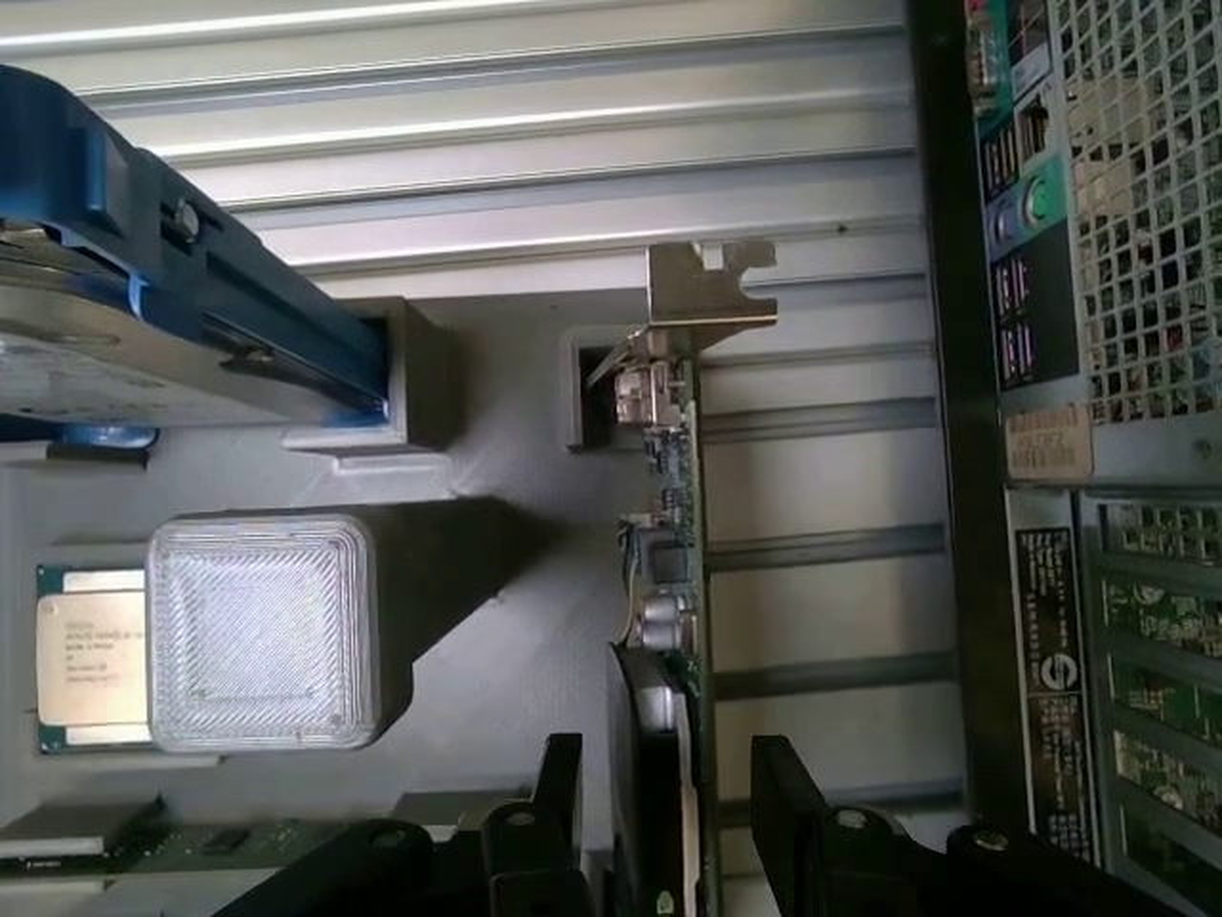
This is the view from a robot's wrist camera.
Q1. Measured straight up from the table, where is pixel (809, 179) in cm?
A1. 0

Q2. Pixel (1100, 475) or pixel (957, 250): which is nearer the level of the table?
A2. pixel (957, 250)

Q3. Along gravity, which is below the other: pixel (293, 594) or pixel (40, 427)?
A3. pixel (40, 427)

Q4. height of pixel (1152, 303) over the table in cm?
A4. 8

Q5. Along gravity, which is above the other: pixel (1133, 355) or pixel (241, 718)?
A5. pixel (241, 718)

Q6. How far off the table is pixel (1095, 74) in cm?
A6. 7

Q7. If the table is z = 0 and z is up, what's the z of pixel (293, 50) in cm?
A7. 0

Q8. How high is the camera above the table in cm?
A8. 23

